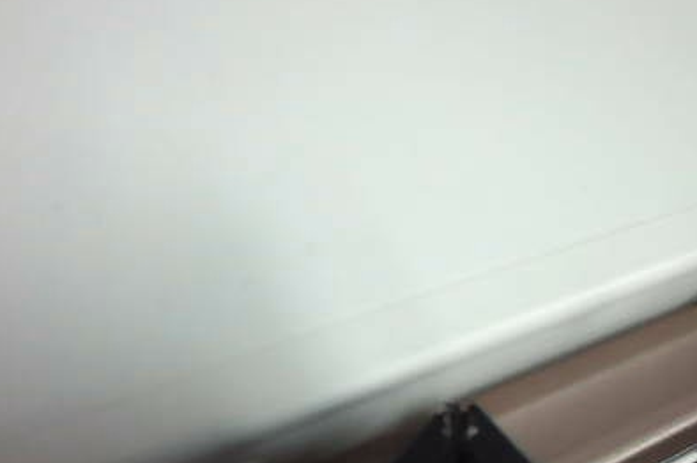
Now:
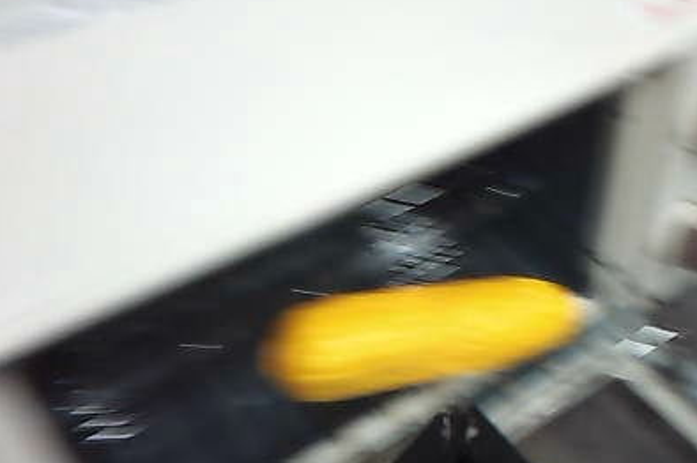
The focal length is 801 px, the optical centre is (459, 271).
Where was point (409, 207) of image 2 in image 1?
hidden
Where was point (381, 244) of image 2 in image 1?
hidden
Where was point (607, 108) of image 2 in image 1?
out of view
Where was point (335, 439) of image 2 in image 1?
out of view
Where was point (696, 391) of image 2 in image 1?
out of view
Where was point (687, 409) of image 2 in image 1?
out of view
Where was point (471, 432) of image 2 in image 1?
on the gripper
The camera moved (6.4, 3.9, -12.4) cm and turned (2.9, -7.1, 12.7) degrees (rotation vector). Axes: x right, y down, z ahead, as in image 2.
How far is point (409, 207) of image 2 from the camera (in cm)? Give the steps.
In image 1: hidden, so can't triangulate
Estimated depth ≈ 50.0 cm
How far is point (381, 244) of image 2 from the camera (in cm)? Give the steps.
In image 1: hidden, so can't triangulate
Estimated depth ≈ 49.4 cm
